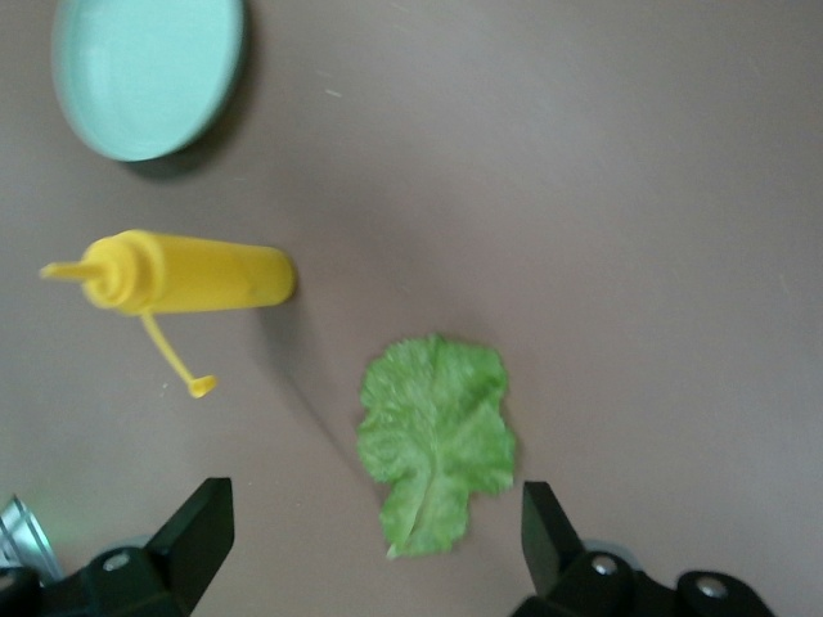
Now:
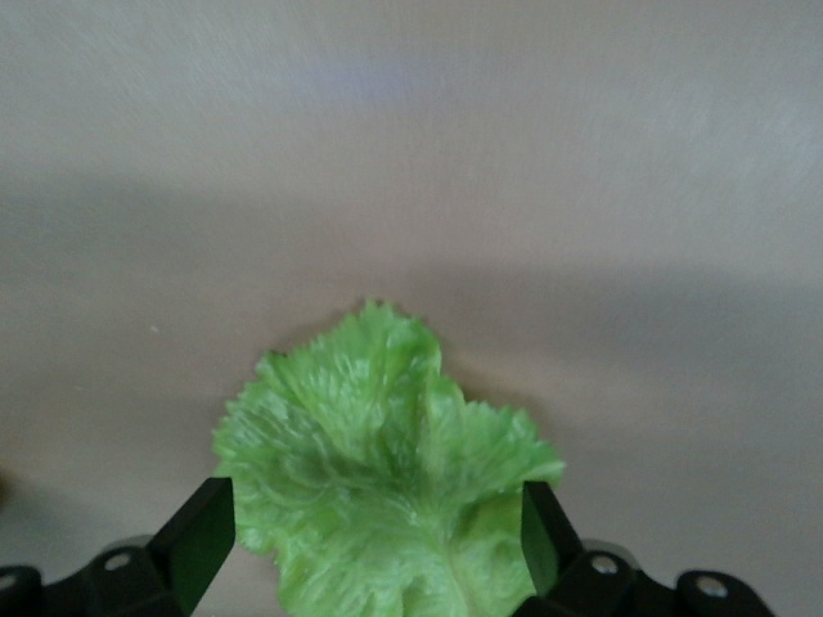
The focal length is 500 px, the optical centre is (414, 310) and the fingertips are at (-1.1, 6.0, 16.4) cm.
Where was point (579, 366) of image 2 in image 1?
[552, 444]
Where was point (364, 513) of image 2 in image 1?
[417, 427]
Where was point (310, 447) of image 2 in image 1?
[421, 383]
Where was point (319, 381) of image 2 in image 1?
[451, 361]
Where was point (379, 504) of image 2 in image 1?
[426, 428]
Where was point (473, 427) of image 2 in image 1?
[491, 428]
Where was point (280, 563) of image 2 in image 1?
[366, 418]
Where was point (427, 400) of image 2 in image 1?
[482, 403]
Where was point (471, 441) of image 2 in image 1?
[486, 431]
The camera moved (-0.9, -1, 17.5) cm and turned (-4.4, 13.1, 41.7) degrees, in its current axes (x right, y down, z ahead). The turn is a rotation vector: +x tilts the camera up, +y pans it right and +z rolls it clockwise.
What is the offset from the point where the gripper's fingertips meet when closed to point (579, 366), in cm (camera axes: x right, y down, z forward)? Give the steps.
In image 1: (552, 444)
Lens distortion: small
Corrected for the turn = (552, 444) rotated by (4.4, -13.1, -41.7) degrees = (480, 322)
Parallax in x = 480 - 579 = -99 px
Pixels from centre = 480 - 414 = 66 px
Depth = (focal length * move right - pixels from centre * move ahead) / parallax = (500 * (-0.9) - 66 * 17.5) / (-99) = (-450 - 1155) / (-99) = -1605 / (-99) = 16.2 cm
Right of the camera = (x - centre x) * depth / focal length = (579 - 414) * 16.2 / 500 = 5.3 cm
Down from the camera = (y - centre y) * depth / focal length = (366 - 310) * 16.2 / 500 = 1.8 cm
Offset = (right, down, depth) - fingertips = (5.3, 1.8, 16.2) - (-1.1, 6.0, 16.4) = (6.4, -4.2, -0.2) cm
Would closing now pinch that exact spot? no
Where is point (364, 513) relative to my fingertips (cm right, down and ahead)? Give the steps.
In image 1: (417, 427)
Lens distortion: small
Corrected for the turn = (417, 427) rotated by (4.4, -13.1, -41.7) degrees = (376, 399)
Parallax in y = 399 - 513 = -114 px
Pixels from centre = 399 - 310 = 89 px
Depth = (focal length * move down - pixels from centre * move ahead) / parallax = (500 * (-1) - 89 * 17.5) / (-114) = (-500 - 1557.5) / (-114) = -2057.5 / (-114) = 18.0 cm
Right of the camera = (x - centre x) * depth / focal length = (364 - 414) * 18.0 / 500 = -1.8 cm
Down from the camera = (y - centre y) * depth / focal length = (513 - 310) * 18.0 / 500 = 7.3 cm
Offset = (right, down, depth) - fingertips = (-1.8, 7.3, 18.0) - (-1.1, 6.0, 16.4) = (-0.7, 1.3, 1.6) cm
Would closing now pinch that exact spot? no
